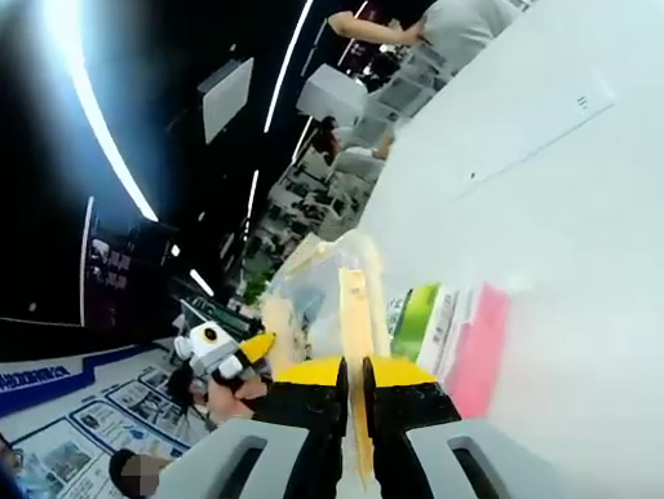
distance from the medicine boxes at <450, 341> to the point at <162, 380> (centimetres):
405.2
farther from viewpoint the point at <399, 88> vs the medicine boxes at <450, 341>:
point at <399, 88>
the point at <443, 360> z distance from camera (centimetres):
18.3
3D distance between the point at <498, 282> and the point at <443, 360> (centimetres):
10.6
